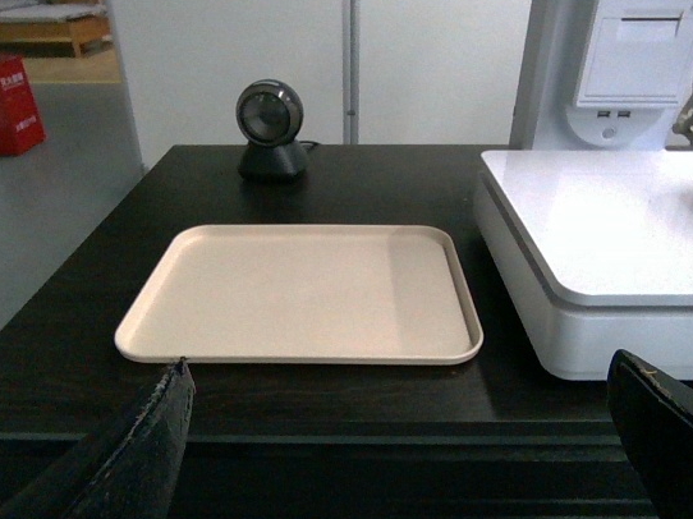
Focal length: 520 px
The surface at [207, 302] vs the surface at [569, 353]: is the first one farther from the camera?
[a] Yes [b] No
[a] Yes

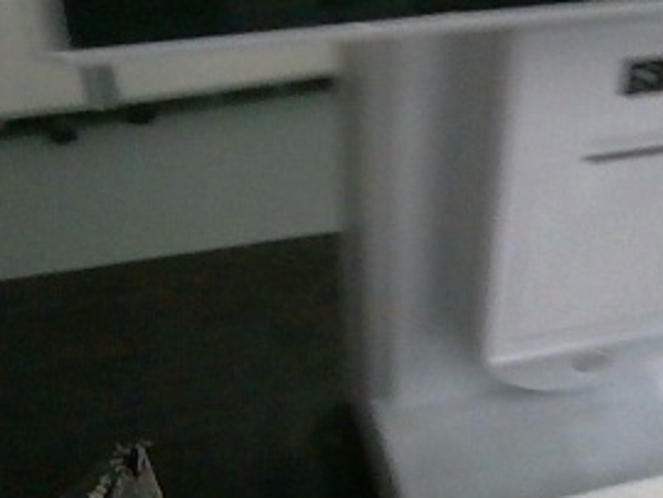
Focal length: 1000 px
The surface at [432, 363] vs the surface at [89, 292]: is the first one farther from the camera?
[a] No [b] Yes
[a] No

